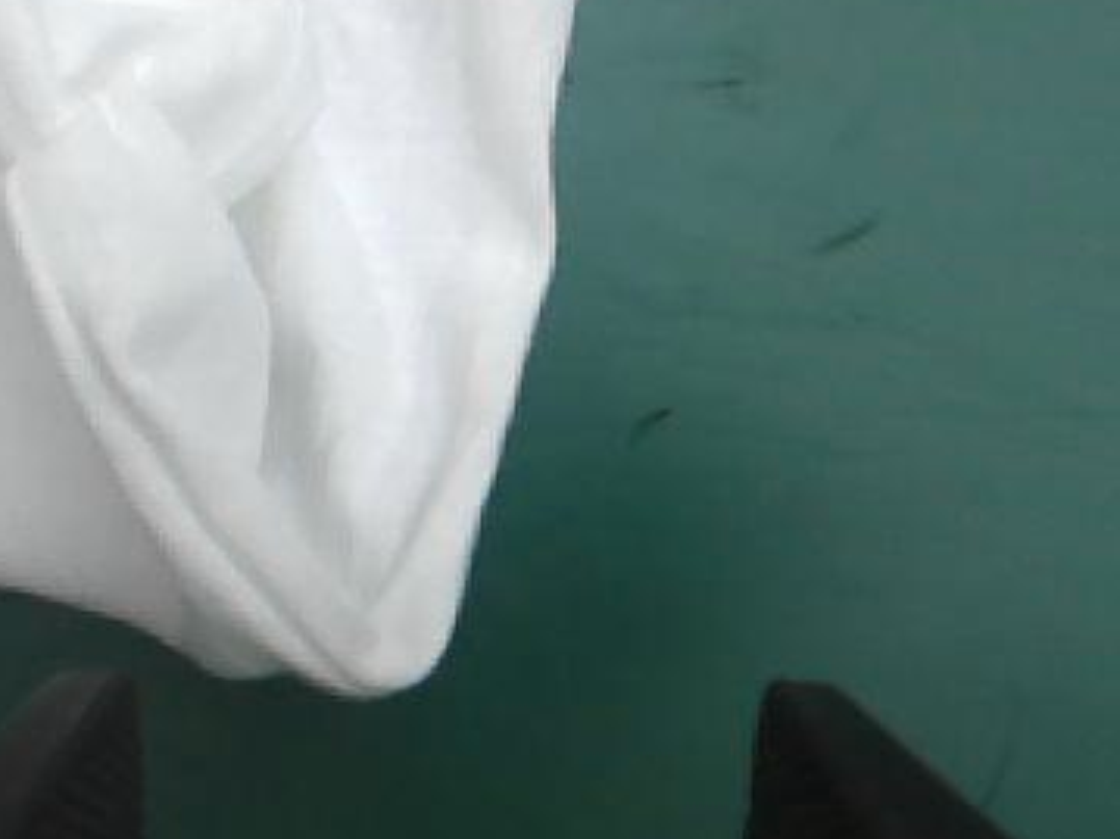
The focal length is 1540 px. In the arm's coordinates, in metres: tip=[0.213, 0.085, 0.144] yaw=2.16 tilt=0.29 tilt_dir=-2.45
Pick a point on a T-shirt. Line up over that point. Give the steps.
T-shirt: pixel (354, 625)
Going straight down, the gripper lands at: (453, 638)
Gap right in the picture ≈ -0.010 m
Gap up in the picture ≈ 0.003 m
Picture right, in the arm's axes = (cos(yaw), sin(yaw)) = (cos(2.16), sin(2.16)) = (-0.556, 0.831)
Picture up, in the arm's axes = (-sin(yaw), cos(yaw)) = (-0.831, -0.556)
Move = gap right × picture right + gap up × picture up = -0.010 × (-0.556, 0.831) + 0.003 × (-0.831, -0.556) = (0.003, -0.010) m
Target = tip + move = (0.213, 0.085) + (0.003, -0.010) = (0.216, 0.075) m
Length of the move = √(0.003² + (-0.010)²) = 0.010 m
Lined up before moving (within 0.02 m)? 0.010 < 0.02, so yes
